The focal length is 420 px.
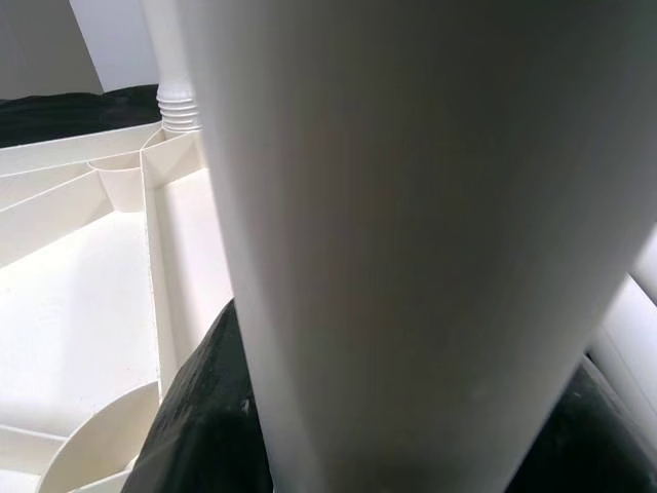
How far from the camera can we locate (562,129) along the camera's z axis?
0.149 ft

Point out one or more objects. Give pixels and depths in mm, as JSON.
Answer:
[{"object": "leg", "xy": [410, 247], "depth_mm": 51}]

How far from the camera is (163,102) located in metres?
0.285

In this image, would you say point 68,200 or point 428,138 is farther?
point 68,200

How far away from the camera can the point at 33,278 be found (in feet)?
0.809

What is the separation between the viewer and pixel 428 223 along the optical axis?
49 millimetres

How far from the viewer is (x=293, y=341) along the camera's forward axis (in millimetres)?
60

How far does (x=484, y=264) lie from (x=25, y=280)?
0.280m

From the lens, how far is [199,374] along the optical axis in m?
0.064

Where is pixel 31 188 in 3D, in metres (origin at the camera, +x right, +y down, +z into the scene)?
(-0.201, -0.035, 0.279)

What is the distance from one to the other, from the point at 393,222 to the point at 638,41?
31mm

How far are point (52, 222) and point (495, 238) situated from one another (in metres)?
0.296

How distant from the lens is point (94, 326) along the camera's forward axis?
0.209 metres

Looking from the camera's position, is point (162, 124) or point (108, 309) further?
point (162, 124)

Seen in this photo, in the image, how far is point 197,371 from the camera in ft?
0.214

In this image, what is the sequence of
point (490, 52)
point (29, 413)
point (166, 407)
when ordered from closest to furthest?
1. point (490, 52)
2. point (166, 407)
3. point (29, 413)

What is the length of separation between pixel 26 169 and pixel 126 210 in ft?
0.233

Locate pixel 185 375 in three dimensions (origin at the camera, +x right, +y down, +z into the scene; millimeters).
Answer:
(-23, 22, 67)
